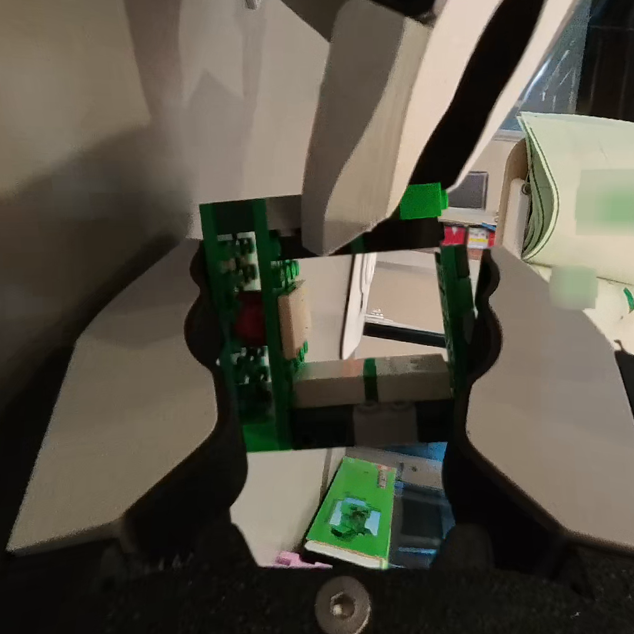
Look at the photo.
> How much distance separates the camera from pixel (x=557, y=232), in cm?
Depth: 44.9 centimeters.
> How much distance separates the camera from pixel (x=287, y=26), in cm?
Depth: 19.0 centimeters.
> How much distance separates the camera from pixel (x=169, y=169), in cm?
Depth: 12.6 centimeters.
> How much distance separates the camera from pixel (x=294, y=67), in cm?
Depth: 20.6 centimeters.
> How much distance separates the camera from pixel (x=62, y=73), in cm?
Depth: 8.6 centimeters.
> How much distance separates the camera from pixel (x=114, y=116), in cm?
Depth: 10.2 centimeters.
